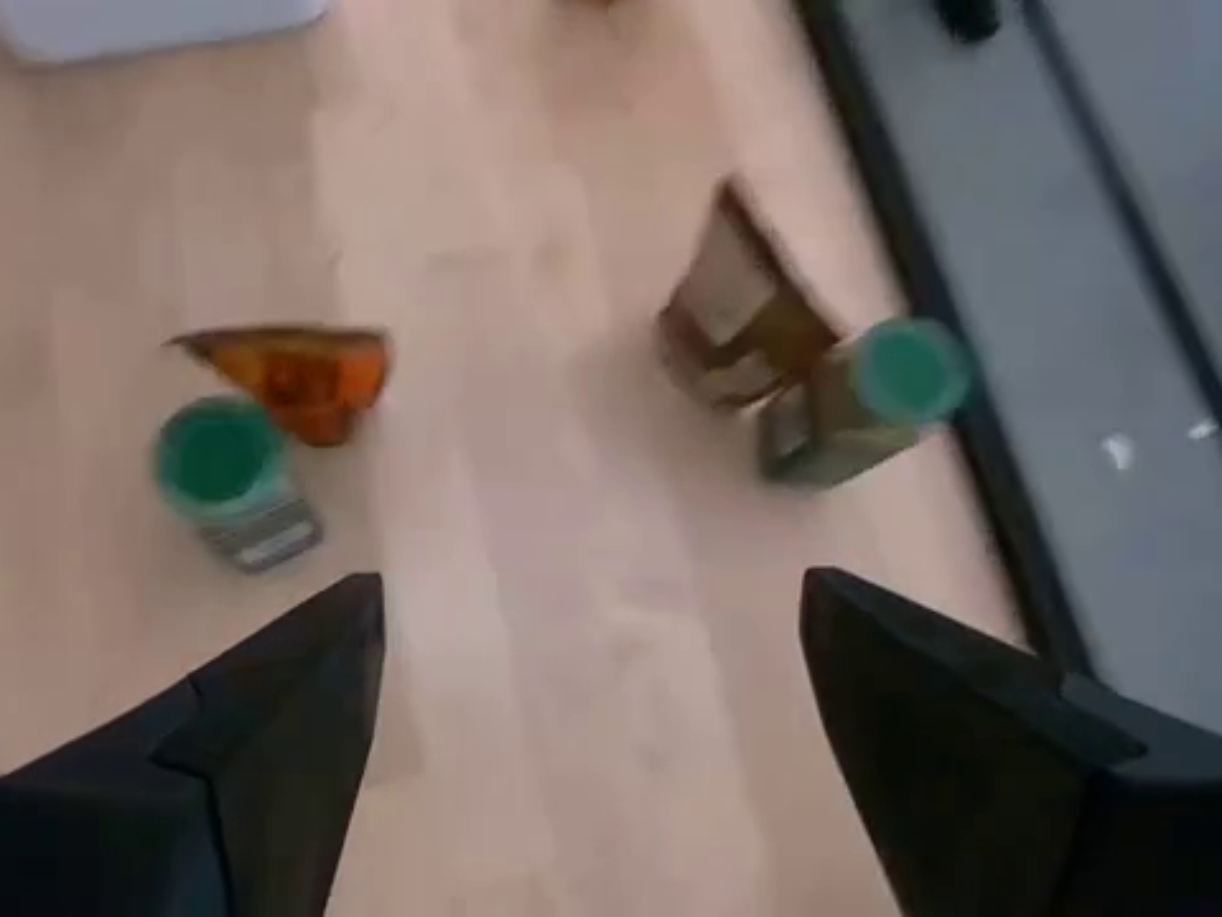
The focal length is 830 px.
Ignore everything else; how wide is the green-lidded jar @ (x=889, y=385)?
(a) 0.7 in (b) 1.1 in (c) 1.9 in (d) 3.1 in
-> c
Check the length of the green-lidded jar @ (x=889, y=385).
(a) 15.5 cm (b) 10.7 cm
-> b
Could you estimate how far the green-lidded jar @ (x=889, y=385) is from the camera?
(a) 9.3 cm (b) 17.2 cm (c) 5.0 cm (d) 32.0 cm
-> d
